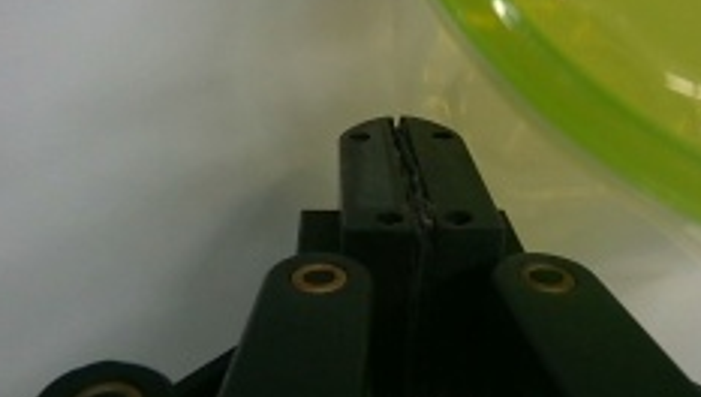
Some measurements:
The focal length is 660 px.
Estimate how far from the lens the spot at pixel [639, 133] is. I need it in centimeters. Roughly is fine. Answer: It's about 14 centimetres away.
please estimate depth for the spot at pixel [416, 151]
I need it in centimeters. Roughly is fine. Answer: I'd say 10 centimetres.
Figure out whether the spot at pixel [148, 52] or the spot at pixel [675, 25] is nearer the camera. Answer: The spot at pixel [148, 52] is in front.
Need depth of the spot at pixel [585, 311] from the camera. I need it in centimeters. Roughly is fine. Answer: 7 centimetres or so.
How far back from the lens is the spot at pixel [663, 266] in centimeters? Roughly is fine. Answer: 13 centimetres.
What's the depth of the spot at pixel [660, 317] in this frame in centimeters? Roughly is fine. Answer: About 12 centimetres from the camera.
